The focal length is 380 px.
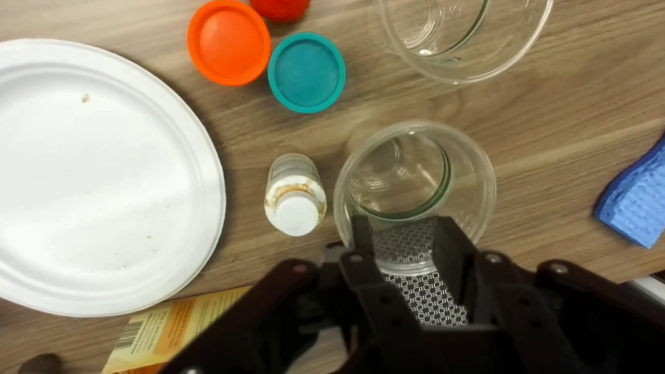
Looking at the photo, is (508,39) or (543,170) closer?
(508,39)

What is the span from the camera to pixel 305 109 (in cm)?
25.5

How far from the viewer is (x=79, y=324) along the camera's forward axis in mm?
346

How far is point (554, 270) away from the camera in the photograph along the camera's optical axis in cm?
11.8

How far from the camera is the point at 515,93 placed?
0.324m

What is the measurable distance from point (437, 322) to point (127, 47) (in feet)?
1.053

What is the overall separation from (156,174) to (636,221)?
16.87 inches

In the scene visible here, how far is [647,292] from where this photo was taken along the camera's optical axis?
15.63 inches

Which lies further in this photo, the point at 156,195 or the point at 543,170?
the point at 543,170

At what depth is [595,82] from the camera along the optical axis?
329mm

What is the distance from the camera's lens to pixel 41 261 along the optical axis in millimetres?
315

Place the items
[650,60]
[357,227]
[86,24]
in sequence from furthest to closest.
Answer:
[650,60] → [86,24] → [357,227]

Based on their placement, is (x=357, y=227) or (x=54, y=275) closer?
(x=357, y=227)

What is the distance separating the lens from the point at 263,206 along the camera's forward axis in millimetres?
330

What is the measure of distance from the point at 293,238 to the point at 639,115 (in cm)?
33.1

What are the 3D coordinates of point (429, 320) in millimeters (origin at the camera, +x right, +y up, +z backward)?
(78, -108, -312)

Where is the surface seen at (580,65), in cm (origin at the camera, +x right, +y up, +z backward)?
(20.8, 10.5, -32.3)

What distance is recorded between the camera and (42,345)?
347 mm

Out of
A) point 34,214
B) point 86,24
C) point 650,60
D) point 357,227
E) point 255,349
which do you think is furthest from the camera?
point 650,60

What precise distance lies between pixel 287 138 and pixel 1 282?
0.252 m

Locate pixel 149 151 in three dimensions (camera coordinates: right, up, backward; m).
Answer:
(-0.146, 0.030, -0.302)

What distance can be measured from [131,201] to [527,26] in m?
0.352

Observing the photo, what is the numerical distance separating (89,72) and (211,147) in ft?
0.315
